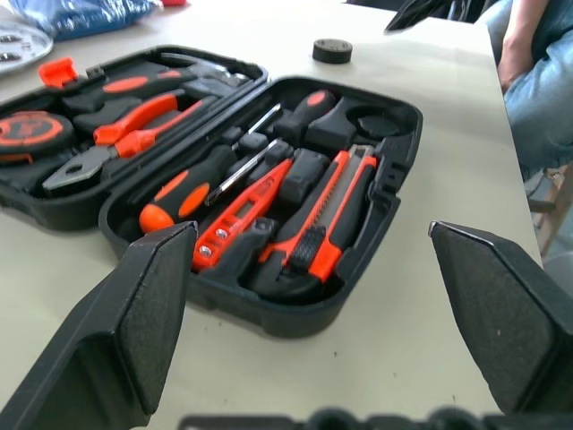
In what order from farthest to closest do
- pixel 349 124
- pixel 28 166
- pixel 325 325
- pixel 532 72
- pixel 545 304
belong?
pixel 532 72, pixel 349 124, pixel 28 166, pixel 325 325, pixel 545 304

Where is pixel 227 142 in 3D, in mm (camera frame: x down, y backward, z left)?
(-54, -261, 43)

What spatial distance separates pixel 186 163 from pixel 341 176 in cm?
10.4

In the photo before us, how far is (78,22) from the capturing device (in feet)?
1.456

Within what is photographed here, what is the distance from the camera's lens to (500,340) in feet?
0.232

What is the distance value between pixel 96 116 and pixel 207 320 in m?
0.189

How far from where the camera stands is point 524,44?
0.712 metres

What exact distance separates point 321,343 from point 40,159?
0.696 ft

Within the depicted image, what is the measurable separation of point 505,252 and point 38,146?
0.870 ft

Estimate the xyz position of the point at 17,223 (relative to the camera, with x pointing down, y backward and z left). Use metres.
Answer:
(0.005, -0.217, 0.168)

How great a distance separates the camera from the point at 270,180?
9.11 inches

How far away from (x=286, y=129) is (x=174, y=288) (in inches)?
8.15

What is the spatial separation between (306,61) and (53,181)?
1.086 feet

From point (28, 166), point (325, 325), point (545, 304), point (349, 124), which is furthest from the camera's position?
point (349, 124)

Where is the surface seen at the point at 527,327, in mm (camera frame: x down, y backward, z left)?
(20, -64, -44)

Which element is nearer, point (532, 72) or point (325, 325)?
point (325, 325)

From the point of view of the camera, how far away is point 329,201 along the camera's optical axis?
0.725 feet

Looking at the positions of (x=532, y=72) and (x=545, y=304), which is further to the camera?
(x=532, y=72)

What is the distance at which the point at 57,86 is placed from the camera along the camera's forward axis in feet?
0.960

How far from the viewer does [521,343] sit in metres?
0.065

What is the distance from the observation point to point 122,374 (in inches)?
2.41

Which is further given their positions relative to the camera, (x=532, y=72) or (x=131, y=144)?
(x=532, y=72)

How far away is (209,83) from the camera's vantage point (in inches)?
12.78
